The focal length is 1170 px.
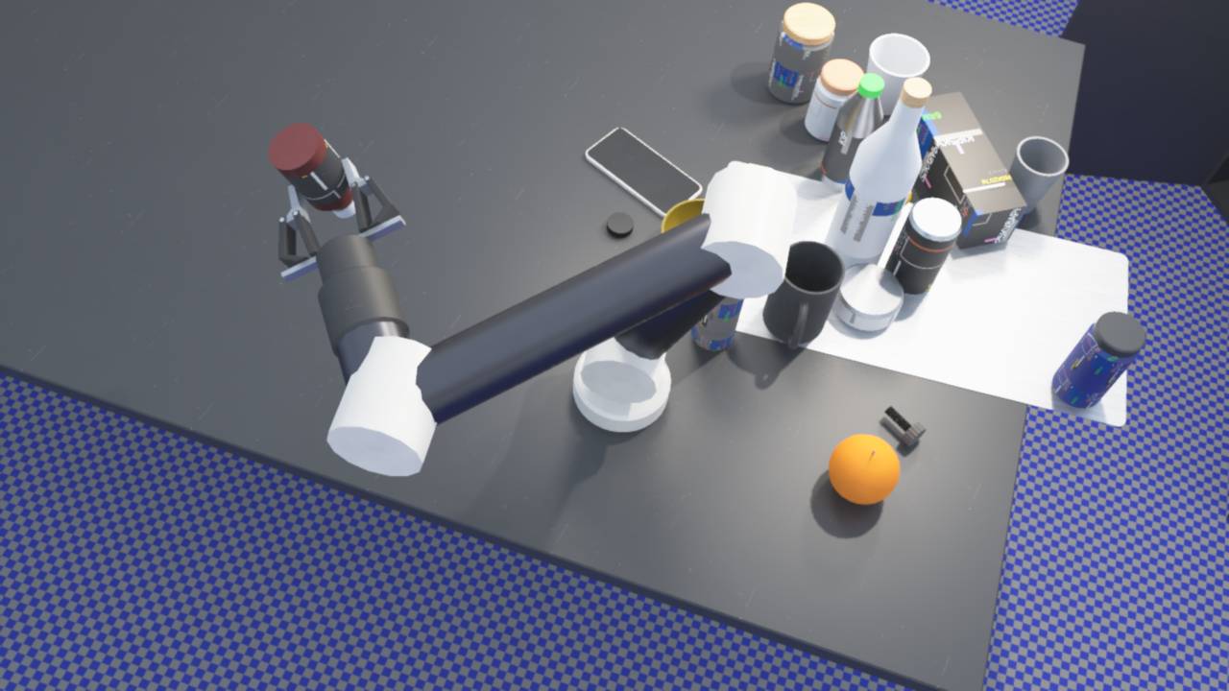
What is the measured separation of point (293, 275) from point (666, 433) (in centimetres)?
47.2

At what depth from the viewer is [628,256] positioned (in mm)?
1062

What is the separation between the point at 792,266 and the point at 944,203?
7.82 inches

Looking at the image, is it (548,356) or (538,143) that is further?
(538,143)

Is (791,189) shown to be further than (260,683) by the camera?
No

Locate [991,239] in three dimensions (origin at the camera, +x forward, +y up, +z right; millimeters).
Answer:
(1543, 140, 498)

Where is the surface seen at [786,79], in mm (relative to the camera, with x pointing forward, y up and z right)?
(1626, 371, 240)

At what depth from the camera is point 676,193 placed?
1552 mm

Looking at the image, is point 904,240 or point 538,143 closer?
point 904,240

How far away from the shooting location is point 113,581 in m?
1.889

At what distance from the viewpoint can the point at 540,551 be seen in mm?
1278

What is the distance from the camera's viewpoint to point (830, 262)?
4.614 ft

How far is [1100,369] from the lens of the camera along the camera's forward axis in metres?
1.347

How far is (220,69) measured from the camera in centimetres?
162.2

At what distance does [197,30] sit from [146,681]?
38.91 inches

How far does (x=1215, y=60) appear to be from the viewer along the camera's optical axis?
2226mm

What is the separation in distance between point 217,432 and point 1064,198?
73.40 inches
